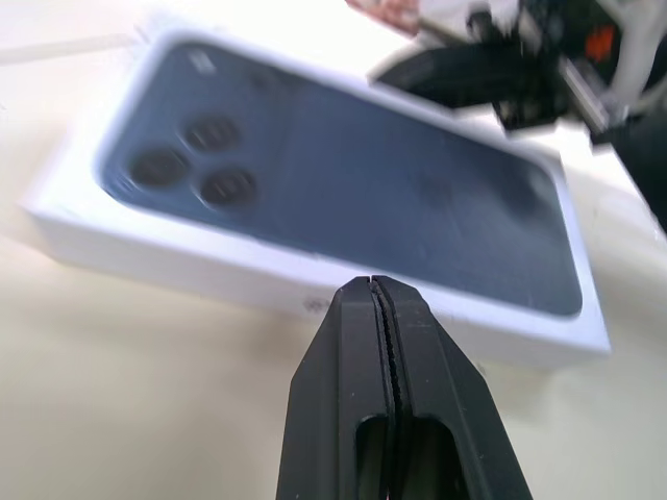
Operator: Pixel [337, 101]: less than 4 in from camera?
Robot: No
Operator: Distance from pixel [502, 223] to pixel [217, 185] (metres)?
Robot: About 0.096 m.
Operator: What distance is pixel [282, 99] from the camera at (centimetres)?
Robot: Depth: 13.7 cm.
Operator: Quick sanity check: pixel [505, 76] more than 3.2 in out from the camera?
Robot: Yes
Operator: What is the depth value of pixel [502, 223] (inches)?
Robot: Estimated at 5.6 in.
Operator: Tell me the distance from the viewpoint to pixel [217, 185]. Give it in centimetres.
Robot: It's roughly 11.2 cm from the lens.
